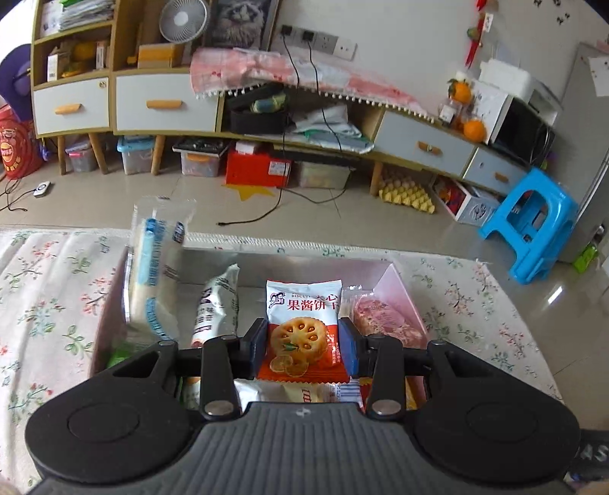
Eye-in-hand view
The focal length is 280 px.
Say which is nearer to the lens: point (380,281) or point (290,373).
Point (290,373).
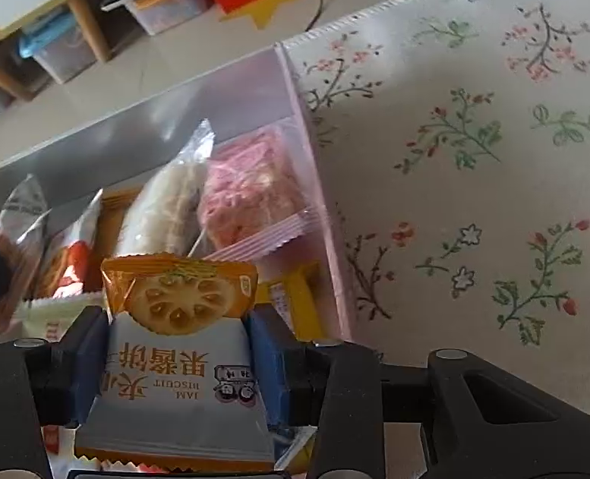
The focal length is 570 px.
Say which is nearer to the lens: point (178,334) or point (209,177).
Point (178,334).
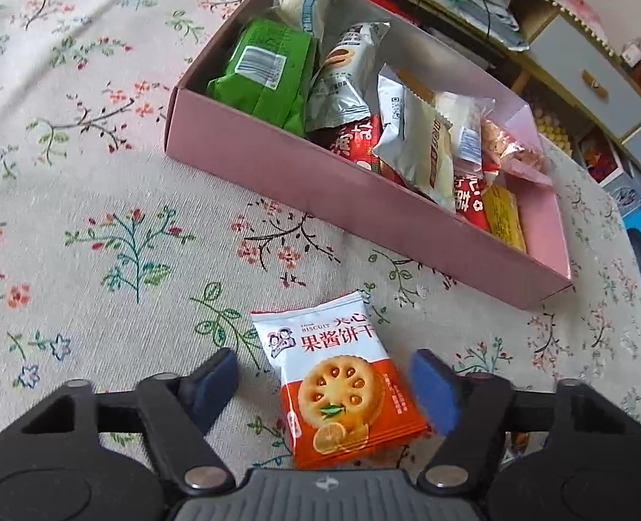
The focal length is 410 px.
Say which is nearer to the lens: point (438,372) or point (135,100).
Point (438,372).
